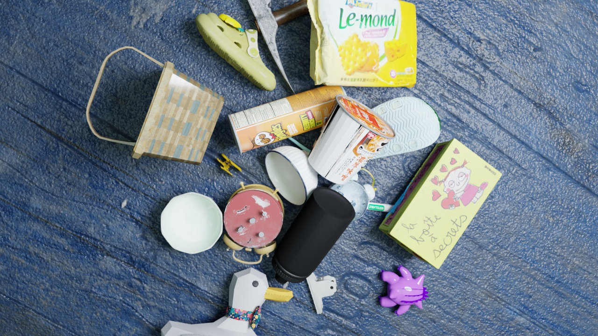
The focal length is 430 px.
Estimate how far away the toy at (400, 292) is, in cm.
86.3
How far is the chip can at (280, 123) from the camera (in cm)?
79.9
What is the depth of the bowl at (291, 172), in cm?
81.4
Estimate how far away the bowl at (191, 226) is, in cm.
82.9
